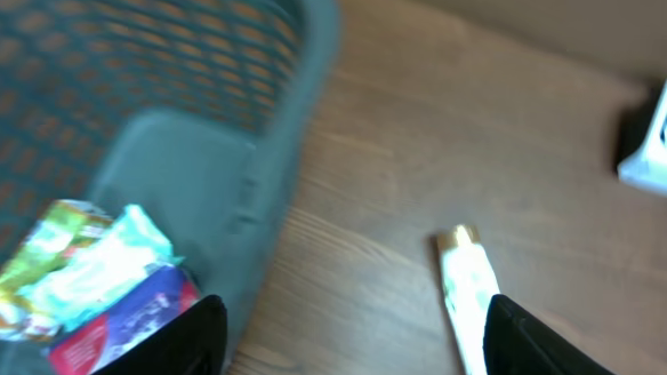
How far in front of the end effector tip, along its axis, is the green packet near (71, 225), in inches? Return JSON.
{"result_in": 9.5}
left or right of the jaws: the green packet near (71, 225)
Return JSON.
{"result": "left"}
